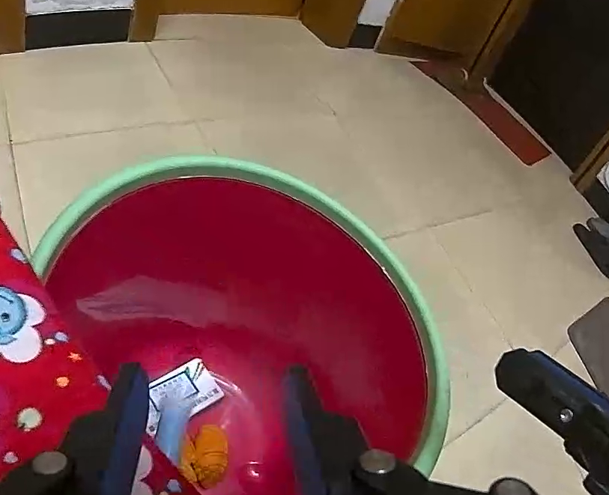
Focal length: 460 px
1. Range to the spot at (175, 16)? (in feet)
5.2 ft
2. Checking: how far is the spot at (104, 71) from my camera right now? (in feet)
4.0 ft
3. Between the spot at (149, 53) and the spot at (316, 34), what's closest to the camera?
The spot at (149, 53)
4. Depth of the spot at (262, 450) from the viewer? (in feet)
1.3 ft
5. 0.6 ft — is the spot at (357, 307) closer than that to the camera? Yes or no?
No
